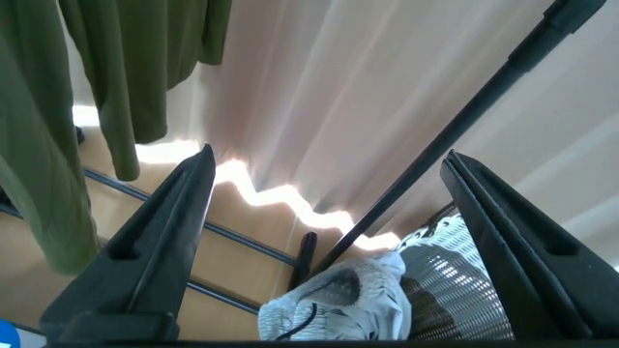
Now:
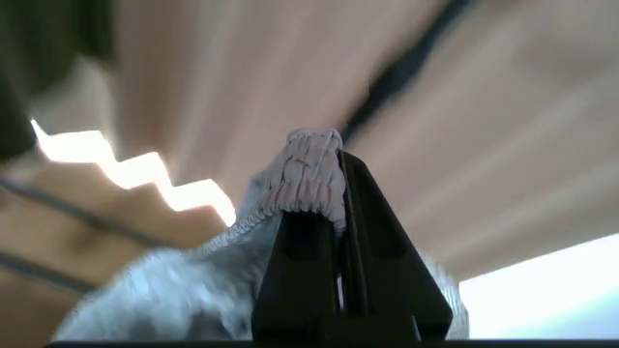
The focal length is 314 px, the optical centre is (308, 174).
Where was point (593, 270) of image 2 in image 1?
out of view
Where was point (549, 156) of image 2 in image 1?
out of view
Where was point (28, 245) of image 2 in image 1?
hidden
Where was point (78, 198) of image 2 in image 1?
hidden
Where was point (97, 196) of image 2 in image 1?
hidden
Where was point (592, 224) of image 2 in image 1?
out of view
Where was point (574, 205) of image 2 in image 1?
out of view
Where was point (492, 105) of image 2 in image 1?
[605, 74]
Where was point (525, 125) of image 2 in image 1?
out of view
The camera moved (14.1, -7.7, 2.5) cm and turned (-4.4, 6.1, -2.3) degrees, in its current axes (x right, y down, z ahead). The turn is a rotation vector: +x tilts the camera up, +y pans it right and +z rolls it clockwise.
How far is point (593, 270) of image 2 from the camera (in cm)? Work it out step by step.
Same point in image 1: out of view, so can't triangulate
Estimated depth ≈ 68.1 cm
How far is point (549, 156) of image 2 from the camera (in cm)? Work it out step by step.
Same point in image 1: out of view, so can't triangulate
Estimated depth ≈ 60.2 cm
